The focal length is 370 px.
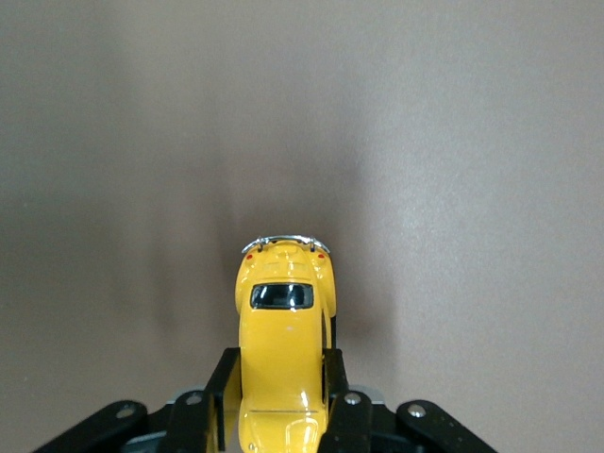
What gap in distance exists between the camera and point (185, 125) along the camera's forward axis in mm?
177

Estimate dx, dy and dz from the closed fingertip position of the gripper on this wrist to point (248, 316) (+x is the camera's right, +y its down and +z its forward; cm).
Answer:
(-1.2, -2.8, -1.7)

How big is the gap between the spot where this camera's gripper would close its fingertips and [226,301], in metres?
0.044

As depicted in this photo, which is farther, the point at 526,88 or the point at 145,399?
the point at 145,399

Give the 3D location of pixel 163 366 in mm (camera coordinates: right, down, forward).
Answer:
(-74, 71, 190)

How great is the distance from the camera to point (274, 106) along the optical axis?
0.173 meters

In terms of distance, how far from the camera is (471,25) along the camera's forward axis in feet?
0.530

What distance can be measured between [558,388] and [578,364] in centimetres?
1.5

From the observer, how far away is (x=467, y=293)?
173mm

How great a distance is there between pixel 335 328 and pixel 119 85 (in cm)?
16.0

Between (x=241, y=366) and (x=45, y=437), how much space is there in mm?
140

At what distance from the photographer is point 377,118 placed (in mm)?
169

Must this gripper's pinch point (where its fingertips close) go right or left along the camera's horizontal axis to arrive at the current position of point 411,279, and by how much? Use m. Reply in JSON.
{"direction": "right", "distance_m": 0.061}

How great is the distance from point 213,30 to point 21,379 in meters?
0.211

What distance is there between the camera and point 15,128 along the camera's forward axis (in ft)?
0.608

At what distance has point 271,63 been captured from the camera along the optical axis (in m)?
0.171

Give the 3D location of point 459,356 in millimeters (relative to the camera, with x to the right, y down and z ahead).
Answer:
(75, 61, 176)

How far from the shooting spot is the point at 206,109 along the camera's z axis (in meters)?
0.176

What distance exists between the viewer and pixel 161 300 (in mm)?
187

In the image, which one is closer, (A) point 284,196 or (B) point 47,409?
(A) point 284,196

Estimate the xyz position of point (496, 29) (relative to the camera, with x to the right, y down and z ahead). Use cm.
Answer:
(8.5, -8.9, 16.1)

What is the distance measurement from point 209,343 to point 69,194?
0.342 feet

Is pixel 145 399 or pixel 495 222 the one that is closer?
pixel 495 222

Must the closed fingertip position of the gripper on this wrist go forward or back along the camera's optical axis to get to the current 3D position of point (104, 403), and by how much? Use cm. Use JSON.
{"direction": "forward", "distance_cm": 3.1}
